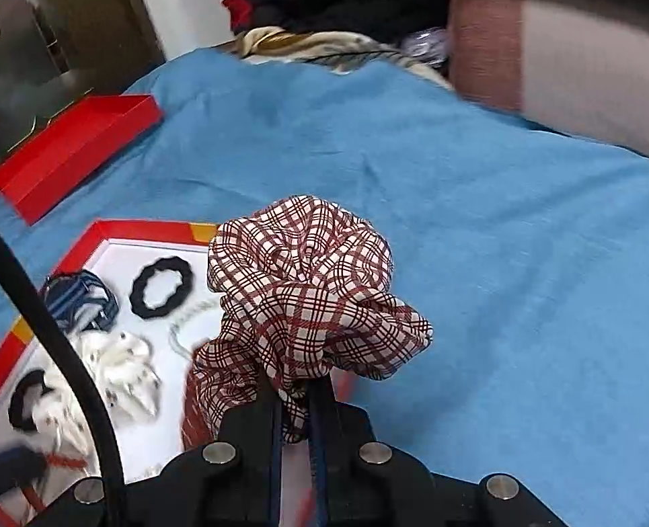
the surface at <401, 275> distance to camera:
29.2 cm
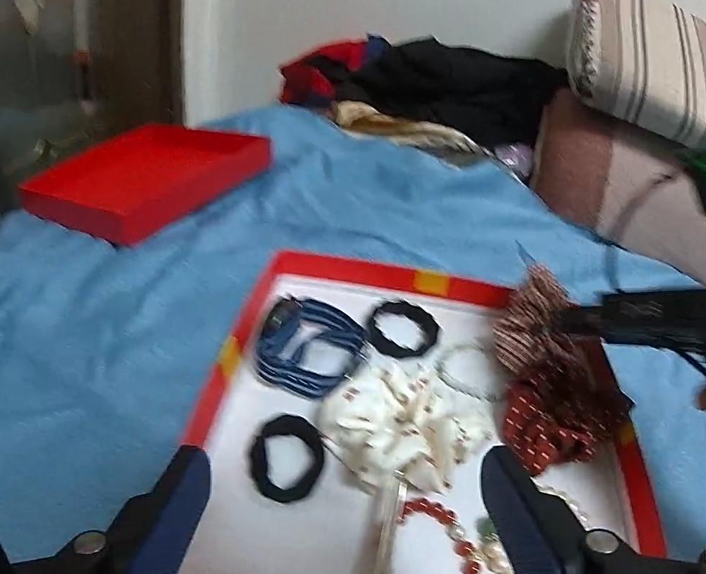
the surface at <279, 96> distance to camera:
95.1 cm
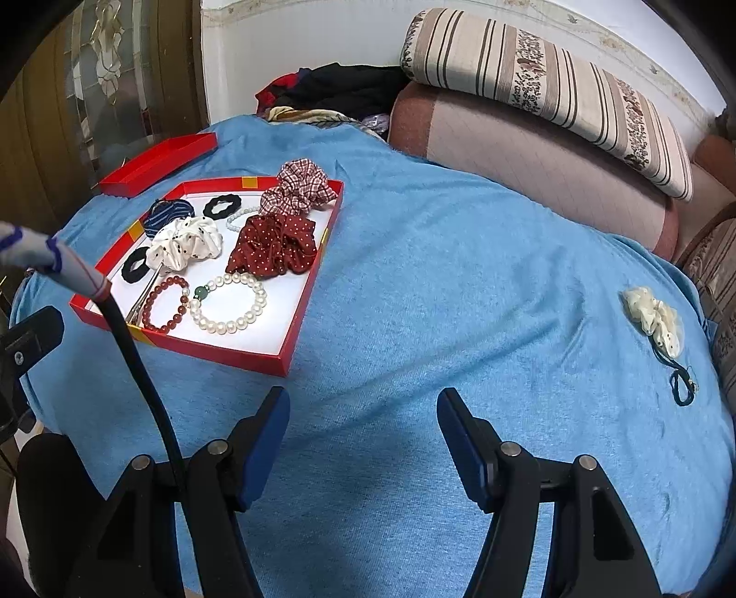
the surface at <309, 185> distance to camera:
29.5 cm
